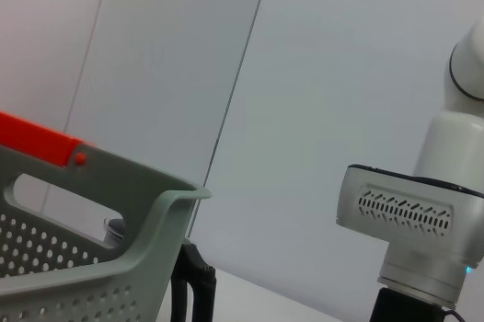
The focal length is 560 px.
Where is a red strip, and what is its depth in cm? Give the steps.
Location: (7, 132)
Edges: (12, 148), (22, 118)
Span in pixels = sqrt((22 - 12)^2 + (148 - 118)^2) = 32 px
Real span ≈ 2.4 cm
Distance = focal length * real span / span in pixels = 560 * 2.4 / 32 = 42.0 cm
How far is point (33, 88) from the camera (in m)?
0.535
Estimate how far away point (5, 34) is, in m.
0.487
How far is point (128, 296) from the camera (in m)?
0.292
